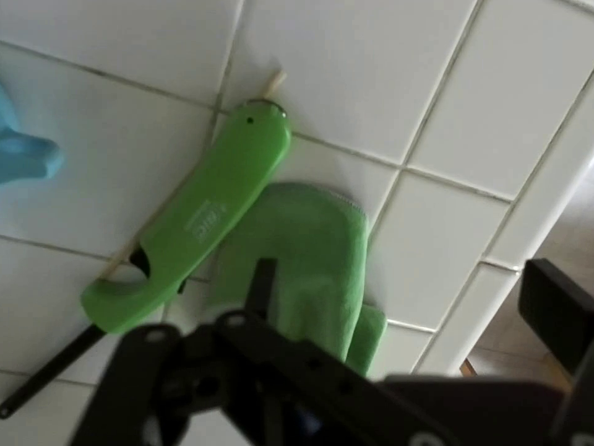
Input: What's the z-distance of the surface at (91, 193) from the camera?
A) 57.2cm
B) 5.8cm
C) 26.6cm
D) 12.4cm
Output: C
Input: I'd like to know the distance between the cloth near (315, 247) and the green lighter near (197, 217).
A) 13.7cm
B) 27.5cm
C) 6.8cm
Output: C
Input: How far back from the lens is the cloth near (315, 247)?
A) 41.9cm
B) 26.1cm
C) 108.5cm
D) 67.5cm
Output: B
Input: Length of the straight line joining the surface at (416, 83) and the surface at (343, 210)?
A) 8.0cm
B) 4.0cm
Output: A
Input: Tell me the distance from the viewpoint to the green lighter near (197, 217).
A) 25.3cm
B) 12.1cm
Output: A
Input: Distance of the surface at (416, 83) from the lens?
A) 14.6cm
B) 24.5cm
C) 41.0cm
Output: B
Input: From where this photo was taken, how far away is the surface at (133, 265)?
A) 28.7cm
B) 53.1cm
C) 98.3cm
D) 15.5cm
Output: A
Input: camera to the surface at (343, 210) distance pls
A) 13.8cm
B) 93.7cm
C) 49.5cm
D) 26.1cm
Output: D
